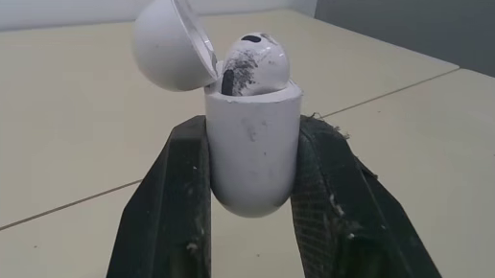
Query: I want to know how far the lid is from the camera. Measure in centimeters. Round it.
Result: 7 centimetres
